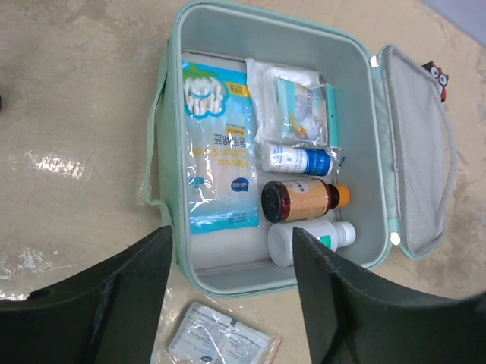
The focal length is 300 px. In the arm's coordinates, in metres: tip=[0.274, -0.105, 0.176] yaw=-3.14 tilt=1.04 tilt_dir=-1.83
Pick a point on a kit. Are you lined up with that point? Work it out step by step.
Kit: at (392, 125)
Where the gripper would land, going straight down: (189, 230)
Gap right in the image ≈ 0.216 m
Gap up in the image ≈ 0.114 m
Image right, in the arm's axes = (cos(yaw), sin(yaw)) = (cos(-3.14), sin(-3.14)) = (-1.000, -0.002)
Image up, in the arm's axes = (-sin(yaw), cos(yaw)) = (0.002, -1.000)
Move = gap right * image right + gap up * image up = 0.216 * (-1.000, -0.002) + 0.114 * (0.002, -1.000) = (-0.216, -0.114) m
Goal = tip + move = (0.274, -0.105) + (-0.216, -0.114) = (0.058, -0.219) m
Length of the move = sqrt((-0.216)^2 + (-0.114)^2) = 0.244 m
Lined up (within 0.02 m)? 0.244 >= 0.02, so no
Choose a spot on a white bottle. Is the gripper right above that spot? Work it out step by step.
White bottle: at (336, 235)
Where the gripper would land, going straight down: (189, 230)
Gap right in the image ≈ 0.172 m
Gap up in the image ≈ -0.005 m
Image right, in the arm's axes = (cos(yaw), sin(yaw)) = (cos(-3.14), sin(-3.14)) = (-1.000, -0.002)
Image up, in the arm's axes = (-sin(yaw), cos(yaw)) = (0.002, -1.000)
Move = gap right * image right + gap up * image up = 0.172 * (-1.000, -0.002) + (-0.005) * (0.002, -1.000) = (-0.172, 0.005) m
Goal = tip + move = (0.274, -0.105) + (-0.172, 0.005) = (0.102, -0.100) m
Length of the move = sqrt((-0.172)^2 + 0.005^2) = 0.172 m
Lined up (within 0.02 m)? 0.172 >= 0.02, so no
